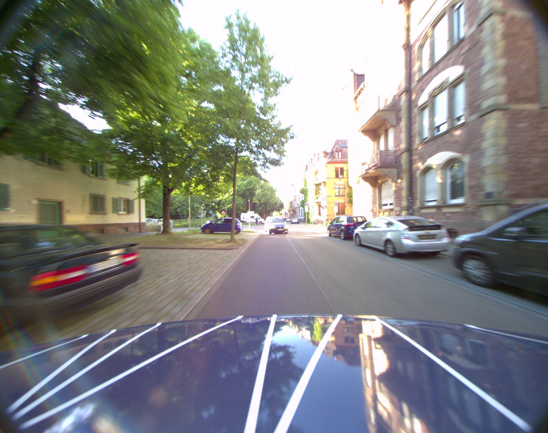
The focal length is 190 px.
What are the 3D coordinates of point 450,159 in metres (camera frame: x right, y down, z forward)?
(7.92, -2.67, 8.68)

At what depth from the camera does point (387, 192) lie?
44.2 ft

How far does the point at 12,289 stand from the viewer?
2.11 meters

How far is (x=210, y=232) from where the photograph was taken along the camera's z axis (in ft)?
57.7

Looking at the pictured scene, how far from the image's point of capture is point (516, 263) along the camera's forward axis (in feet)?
10.8

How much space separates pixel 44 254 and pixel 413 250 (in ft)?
29.0

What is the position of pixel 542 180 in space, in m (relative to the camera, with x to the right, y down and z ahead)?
(9.68, -1.39, 6.96)

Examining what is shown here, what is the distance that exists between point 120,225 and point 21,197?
22.2ft

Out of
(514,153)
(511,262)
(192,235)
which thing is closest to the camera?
(511,262)

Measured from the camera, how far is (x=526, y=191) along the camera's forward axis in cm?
696

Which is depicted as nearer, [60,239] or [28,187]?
[60,239]

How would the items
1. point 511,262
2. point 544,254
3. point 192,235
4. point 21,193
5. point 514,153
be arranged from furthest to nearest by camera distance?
point 192,235 → point 21,193 → point 514,153 → point 511,262 → point 544,254

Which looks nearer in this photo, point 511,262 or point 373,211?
point 511,262

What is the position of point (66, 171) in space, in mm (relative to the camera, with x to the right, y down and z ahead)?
(-13572, -3039, 12491)

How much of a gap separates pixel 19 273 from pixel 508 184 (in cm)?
1261

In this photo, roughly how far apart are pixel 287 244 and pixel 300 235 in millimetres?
6028

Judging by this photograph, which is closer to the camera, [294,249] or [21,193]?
[294,249]

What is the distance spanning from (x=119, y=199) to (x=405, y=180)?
22135 mm

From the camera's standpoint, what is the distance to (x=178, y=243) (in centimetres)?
1169

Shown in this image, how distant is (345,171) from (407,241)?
31444 millimetres

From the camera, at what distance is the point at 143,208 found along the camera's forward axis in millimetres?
19891

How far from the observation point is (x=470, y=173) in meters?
7.82

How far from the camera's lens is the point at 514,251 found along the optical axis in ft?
11.0
